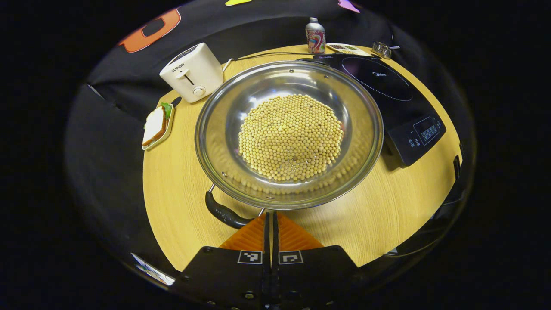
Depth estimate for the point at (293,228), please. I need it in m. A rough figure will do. 0.11 m
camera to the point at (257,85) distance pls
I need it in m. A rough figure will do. 0.22 m
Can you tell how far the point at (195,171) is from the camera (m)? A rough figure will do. 0.25 m
